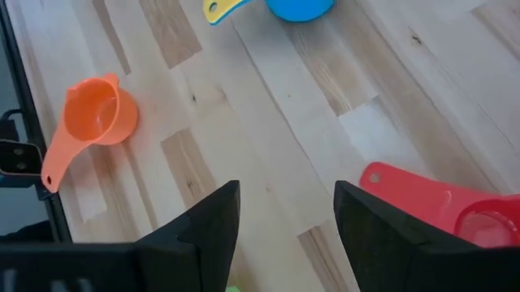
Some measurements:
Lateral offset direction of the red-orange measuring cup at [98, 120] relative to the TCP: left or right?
From what I can see, left.

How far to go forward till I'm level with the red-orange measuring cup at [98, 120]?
Roughly 7.9 inches ahead of the tips.

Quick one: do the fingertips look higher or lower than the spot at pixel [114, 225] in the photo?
In the photo, the fingertips appear higher than the spot at pixel [114, 225].

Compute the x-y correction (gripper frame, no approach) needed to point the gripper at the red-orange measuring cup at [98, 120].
The gripper should go 8.0 inches to the left and 0.8 inches down.

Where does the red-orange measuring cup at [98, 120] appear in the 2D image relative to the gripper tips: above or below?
The red-orange measuring cup at [98, 120] appears above the gripper tips in the 2D image.

